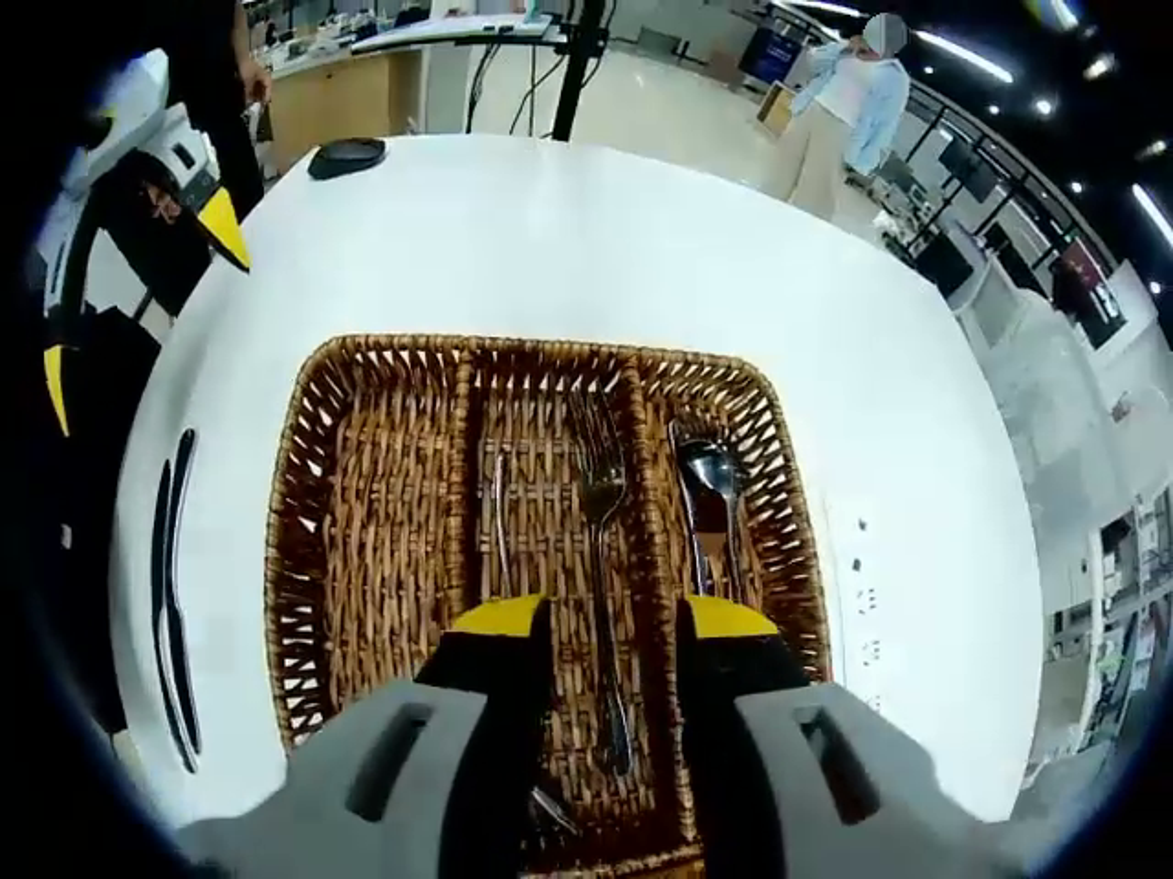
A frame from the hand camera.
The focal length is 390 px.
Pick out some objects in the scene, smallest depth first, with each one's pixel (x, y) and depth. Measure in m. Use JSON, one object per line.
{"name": "brown wicker basket", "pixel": [380, 535], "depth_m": 0.165}
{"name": "silver fork", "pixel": [598, 451], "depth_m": 0.206}
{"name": "silver spoon", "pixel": [710, 462], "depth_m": 0.217}
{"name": "black computer mouse", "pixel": [347, 156], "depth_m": 0.275}

